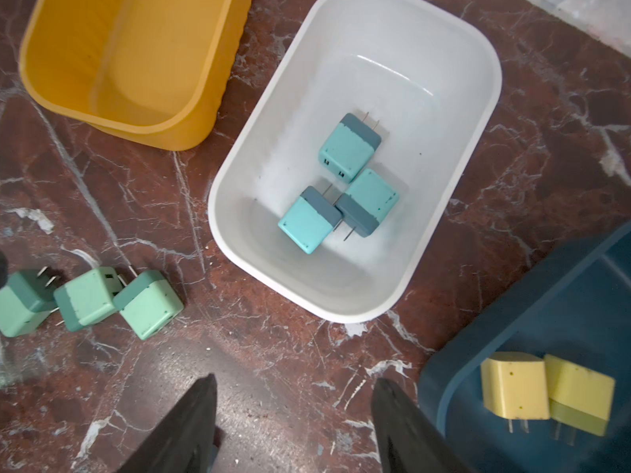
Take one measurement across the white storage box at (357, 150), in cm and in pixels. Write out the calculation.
True size ≈ 16.2 cm
Endpoints: (260, 98), (449, 200)
Apparent size = √((449 - 260)² + (200 - 98)²) = 215 px
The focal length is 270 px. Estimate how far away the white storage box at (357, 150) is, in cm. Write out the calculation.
Depth = focal length · true size / apparent size = 270 · 16.2 / 215 = 20.3 cm
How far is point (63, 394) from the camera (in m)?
0.26
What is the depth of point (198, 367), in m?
0.26
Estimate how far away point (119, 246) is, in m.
0.27
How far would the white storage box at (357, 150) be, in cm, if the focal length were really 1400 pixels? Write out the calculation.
Depth = focal length · true size / apparent size = 1400 · 16.2 / 215 = 105.5 cm
